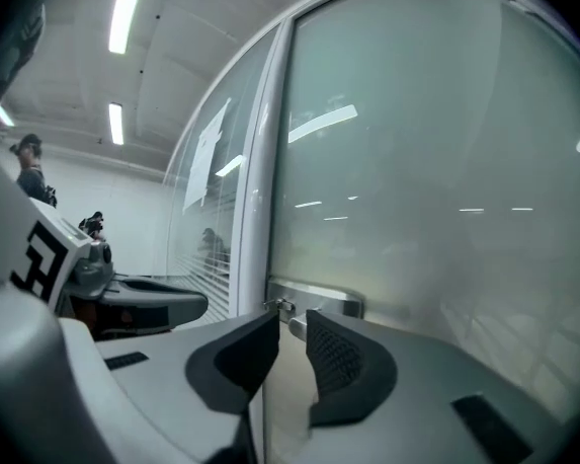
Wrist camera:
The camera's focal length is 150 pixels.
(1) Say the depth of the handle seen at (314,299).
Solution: 210mm
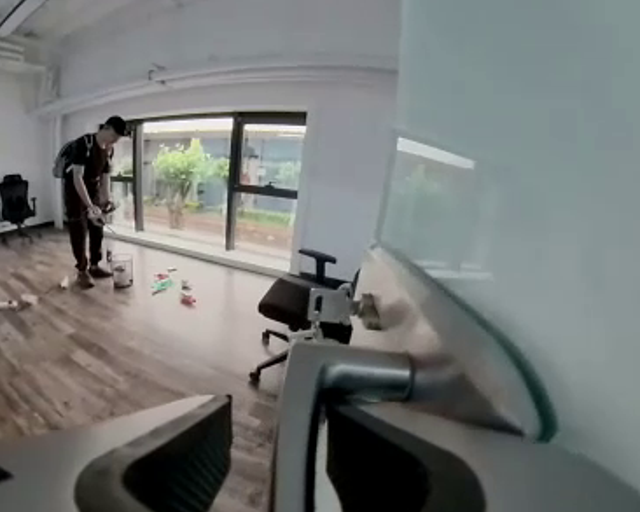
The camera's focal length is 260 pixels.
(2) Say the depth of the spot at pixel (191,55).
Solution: 2302mm
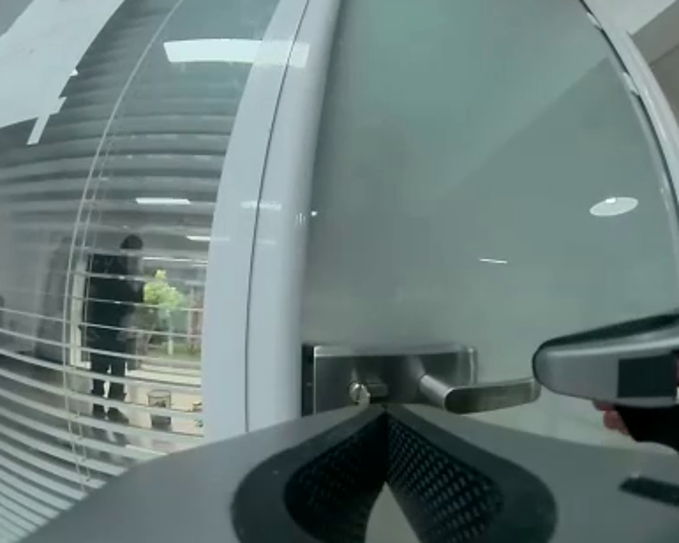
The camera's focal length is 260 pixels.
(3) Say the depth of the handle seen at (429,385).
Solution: 208mm
